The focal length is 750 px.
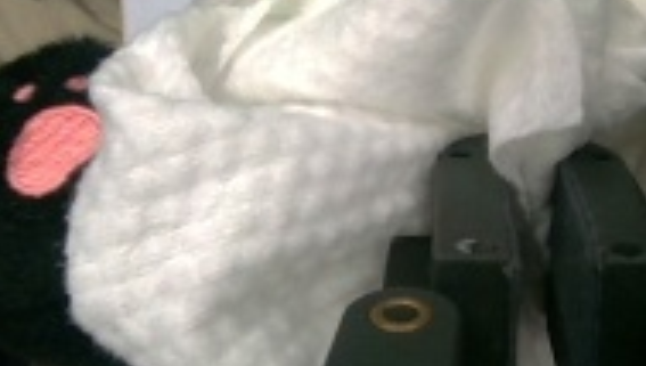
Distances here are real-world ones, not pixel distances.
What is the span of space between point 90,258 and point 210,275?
1.5 centimetres

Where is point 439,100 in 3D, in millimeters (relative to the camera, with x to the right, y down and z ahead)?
(16, -11, 99)

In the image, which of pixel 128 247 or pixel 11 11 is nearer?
pixel 128 247

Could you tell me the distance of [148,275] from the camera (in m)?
0.094

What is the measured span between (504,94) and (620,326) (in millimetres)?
36

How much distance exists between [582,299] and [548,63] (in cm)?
3.1

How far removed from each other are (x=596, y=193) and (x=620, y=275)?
0.016 metres

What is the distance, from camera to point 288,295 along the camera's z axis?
96 millimetres

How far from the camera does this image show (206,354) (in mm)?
95

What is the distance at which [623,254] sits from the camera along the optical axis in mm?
73

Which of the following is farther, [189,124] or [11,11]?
[11,11]

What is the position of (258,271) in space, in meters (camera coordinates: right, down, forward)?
(-0.007, 0.011, 0.093)

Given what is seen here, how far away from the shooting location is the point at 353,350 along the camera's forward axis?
0.066m

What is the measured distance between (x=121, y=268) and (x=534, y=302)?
0.051 metres

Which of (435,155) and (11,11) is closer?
(435,155)

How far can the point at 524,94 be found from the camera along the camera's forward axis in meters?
0.092

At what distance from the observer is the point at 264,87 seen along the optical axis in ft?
0.322

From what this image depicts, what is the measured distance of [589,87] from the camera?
0.318ft

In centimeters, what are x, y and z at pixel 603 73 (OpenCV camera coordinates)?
(3.9, -1.5, 9.7)

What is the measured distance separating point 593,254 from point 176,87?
56 mm

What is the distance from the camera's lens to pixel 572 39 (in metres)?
0.090
